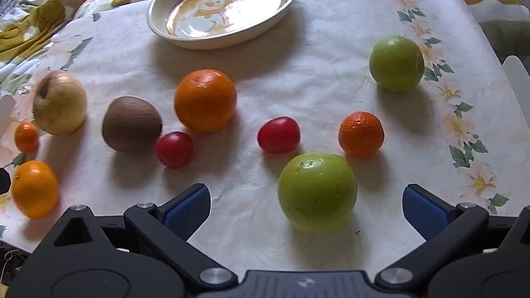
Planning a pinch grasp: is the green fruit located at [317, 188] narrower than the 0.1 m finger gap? Yes.
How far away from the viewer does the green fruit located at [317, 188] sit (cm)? 18.2 cm.
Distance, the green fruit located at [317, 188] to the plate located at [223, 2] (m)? 0.294 m.
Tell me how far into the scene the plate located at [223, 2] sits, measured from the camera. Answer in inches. 14.8 in.
